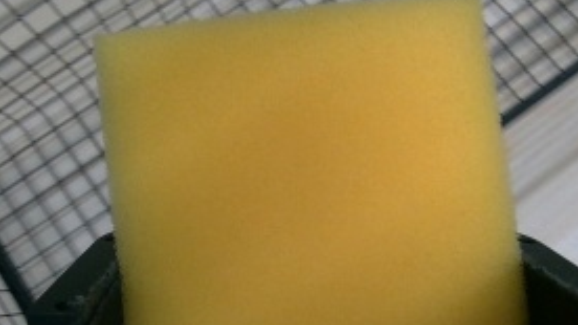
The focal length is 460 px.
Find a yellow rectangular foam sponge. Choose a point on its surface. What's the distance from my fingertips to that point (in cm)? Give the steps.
Where the fingertips would meet: at (311, 252), depth ≈ 11.4 cm
Yellow rectangular foam sponge: at (313, 206), depth ≈ 7.4 cm
Forward = object depth − fingertip depth = 7.4 − 11.4 = -4.0 cm
Right of the fingertips ≈ -0.3 cm
Down from the fingertips ≈ -1.0 cm
Total distance = √(forward² + right² + down²) = √((-4.0)² + (-0.3)² + (-1.0)²) = 4.1 cm
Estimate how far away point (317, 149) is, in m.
0.075
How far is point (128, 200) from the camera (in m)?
0.075
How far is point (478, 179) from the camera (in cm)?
7.7
